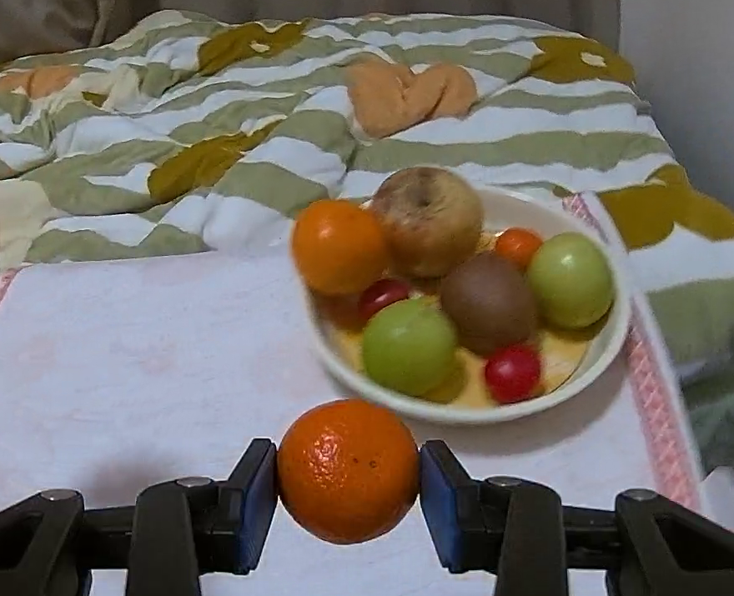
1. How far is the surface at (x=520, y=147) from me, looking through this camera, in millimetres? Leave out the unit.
858
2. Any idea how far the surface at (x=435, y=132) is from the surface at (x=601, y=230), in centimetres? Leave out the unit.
51.3
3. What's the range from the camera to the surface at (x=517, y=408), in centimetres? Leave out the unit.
29.9
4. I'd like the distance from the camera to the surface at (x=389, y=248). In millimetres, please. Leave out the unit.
382
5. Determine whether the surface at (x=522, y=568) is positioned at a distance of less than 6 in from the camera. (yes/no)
yes
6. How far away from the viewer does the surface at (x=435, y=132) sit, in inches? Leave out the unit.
36.0
